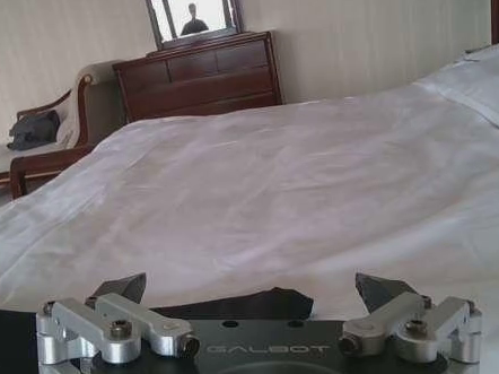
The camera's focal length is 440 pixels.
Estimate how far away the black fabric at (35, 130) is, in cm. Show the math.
Actual size ~ 39.0 cm
Edges: (11, 135), (59, 126)
Size in pixels = sqrt((59 - 11)**2 + (135 - 126)**2) = 49 px
Distance from the camera = focal length * actual size / size in pixels = 440 * 39.0 / 49 = 350.2 cm
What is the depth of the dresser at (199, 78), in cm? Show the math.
Actual size ~ 113.6 cm
Edges: (122, 91), (276, 66)
Size in pixels = sqrt((276 - 122)**2 + (91 - 66)**2) = 156 px
Distance from the camera = focal length * actual size / size in pixels = 440 * 113.6 / 156 = 320.4 cm
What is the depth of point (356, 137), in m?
0.979
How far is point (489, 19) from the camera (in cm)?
318.9
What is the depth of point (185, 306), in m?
0.483
